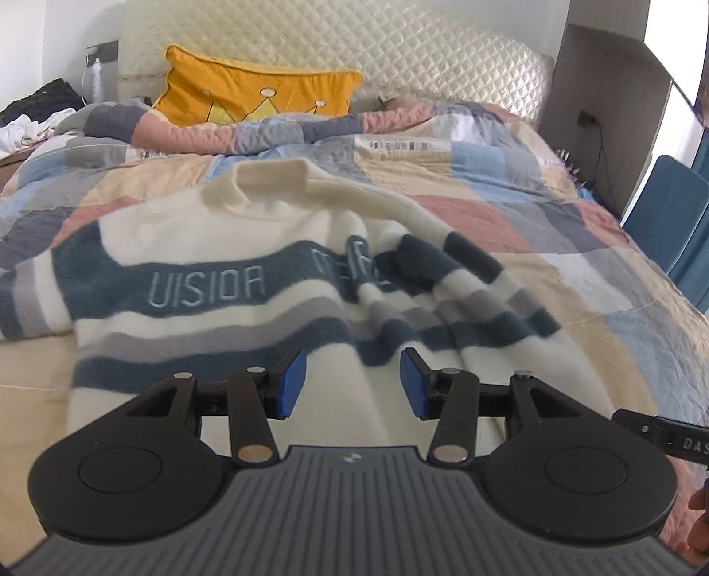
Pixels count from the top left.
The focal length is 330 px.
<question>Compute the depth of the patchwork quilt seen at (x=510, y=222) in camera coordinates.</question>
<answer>0.641 m</answer>
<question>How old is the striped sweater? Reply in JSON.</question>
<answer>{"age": null, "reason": "can't tell from the photo"}</answer>
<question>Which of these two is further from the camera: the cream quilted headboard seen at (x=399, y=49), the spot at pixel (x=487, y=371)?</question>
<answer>The cream quilted headboard seen at (x=399, y=49)</answer>
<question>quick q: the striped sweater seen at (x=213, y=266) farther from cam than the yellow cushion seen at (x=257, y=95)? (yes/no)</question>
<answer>No</answer>
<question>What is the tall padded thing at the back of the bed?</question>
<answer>A quilted headboard</answer>
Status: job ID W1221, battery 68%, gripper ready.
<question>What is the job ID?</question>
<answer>The job ID is W1221.</answer>
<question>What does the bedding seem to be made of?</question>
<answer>Woven fabric</answer>
